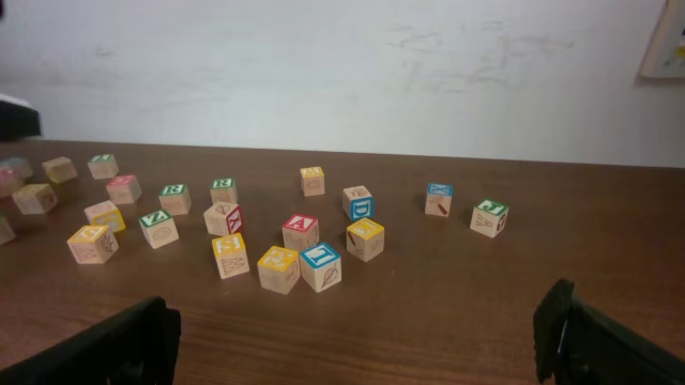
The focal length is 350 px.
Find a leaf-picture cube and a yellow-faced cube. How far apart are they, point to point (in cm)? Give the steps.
Leaf-picture cube: pixel (365, 231), depth ≈ 37.3 cm
Yellow-faced cube: pixel (93, 245), depth ≈ 37.1 cm
Difference across the image ≈ 29.3 cm
Depth difference = 37.3 − 37.1 = 0.2 cm
Distance = √(difference across the image² + depth difference²) = √(29.3² + 0.2²) = 29.3 cm
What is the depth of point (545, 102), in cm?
55.4
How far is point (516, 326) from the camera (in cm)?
29.9
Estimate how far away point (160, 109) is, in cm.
66.4
